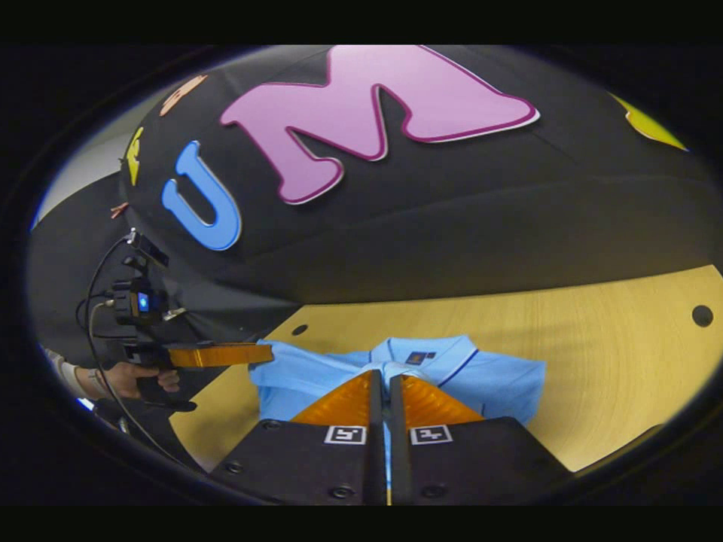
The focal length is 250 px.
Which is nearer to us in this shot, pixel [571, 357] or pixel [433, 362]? pixel [571, 357]
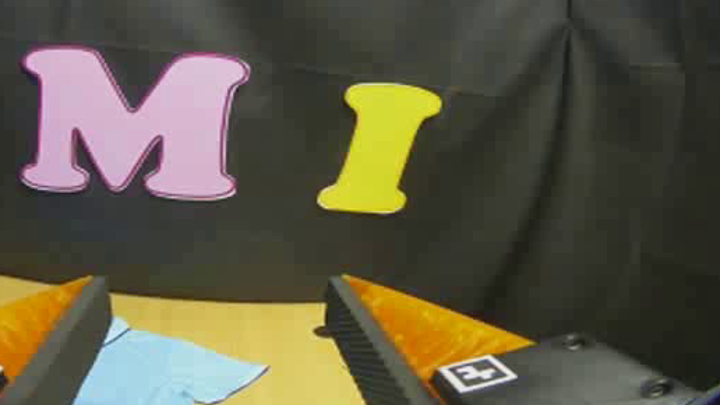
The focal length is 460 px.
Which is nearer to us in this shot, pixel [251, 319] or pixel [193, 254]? pixel [193, 254]
